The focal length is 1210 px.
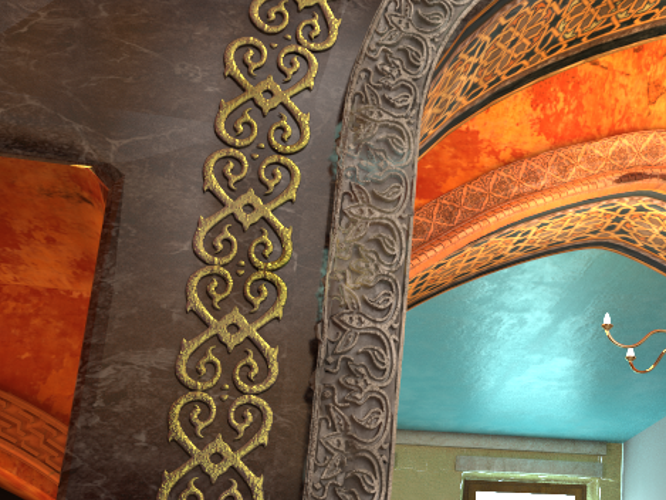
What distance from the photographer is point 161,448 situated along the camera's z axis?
11.0ft

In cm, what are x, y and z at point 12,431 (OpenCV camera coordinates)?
(-142, 86, 649)

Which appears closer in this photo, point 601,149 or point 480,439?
point 601,149

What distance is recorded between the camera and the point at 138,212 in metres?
3.54

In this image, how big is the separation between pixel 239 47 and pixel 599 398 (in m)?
9.63

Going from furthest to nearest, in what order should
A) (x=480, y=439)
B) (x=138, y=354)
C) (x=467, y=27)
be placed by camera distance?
(x=480, y=439)
(x=467, y=27)
(x=138, y=354)

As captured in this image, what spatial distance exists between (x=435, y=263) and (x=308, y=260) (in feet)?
12.3

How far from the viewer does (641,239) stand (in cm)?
804

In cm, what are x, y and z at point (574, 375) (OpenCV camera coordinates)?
(229, 123, 1184)

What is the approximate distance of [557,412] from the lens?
43.8 feet

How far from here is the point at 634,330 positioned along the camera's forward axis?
10.3m

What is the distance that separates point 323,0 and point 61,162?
845mm

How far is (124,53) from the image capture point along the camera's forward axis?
145 inches

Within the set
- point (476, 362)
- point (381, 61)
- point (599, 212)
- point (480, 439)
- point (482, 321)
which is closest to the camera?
point (381, 61)

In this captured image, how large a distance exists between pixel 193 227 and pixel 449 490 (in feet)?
37.2

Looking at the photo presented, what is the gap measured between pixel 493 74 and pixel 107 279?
1.80 metres

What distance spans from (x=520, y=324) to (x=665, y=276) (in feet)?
7.25

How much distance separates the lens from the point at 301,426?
3.38 meters

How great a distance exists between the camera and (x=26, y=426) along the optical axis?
6495 millimetres

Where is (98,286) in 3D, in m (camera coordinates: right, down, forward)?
(-0.57, 0.10, 3.48)

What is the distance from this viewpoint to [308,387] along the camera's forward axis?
11.2ft

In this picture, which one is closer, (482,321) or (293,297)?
(293,297)

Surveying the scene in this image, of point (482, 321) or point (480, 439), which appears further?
point (480, 439)
